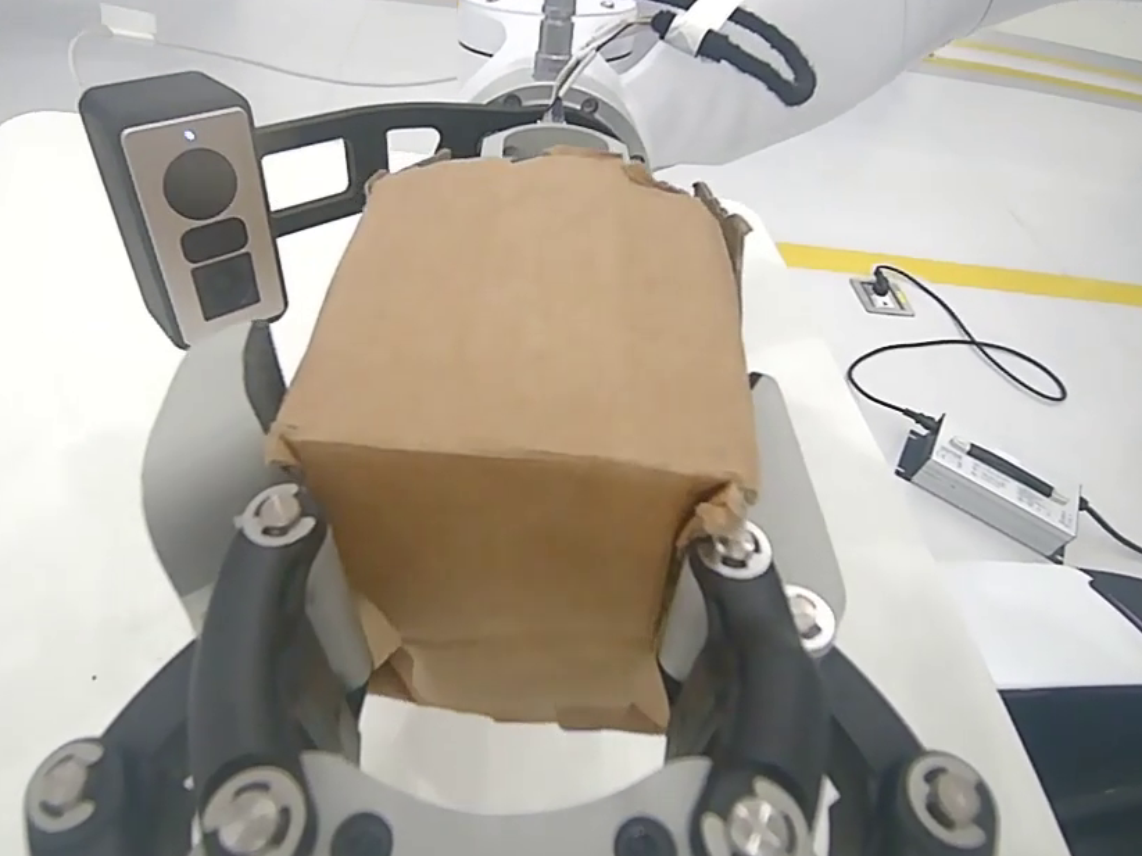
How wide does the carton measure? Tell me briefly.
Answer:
The carton is approximately 68 millimeters in width.
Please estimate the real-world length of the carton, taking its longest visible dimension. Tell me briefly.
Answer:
The longest side of the carton is approximately 114 millimeters.
